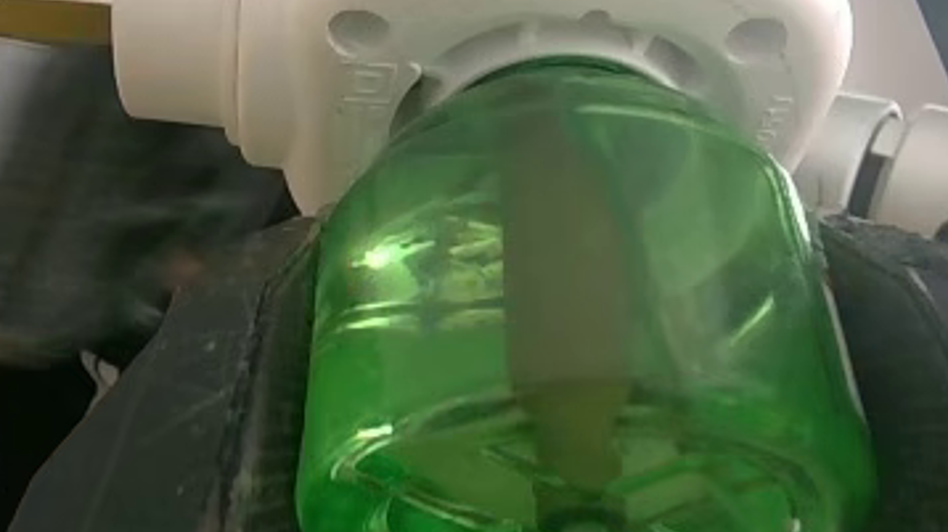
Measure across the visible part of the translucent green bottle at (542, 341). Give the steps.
Physical span ≈ 3.8 cm
Endpoints: (313, 341), (838, 341)
Span in pixels = 838 − 313 = 525 px
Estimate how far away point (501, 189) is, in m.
0.078
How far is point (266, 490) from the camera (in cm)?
6.8
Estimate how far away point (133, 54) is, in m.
0.108
